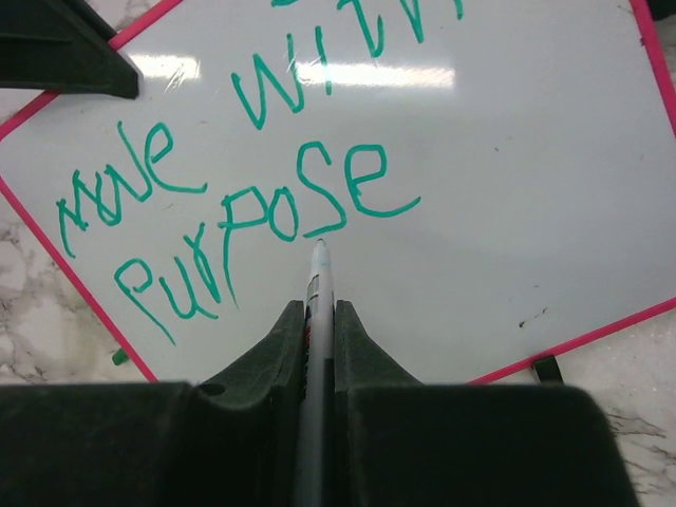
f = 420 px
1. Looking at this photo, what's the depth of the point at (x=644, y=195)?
Its depth is about 22 cm.
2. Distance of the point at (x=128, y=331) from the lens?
27 cm, roughly.
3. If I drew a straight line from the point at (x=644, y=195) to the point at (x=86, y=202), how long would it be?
That's roughly 31 cm.
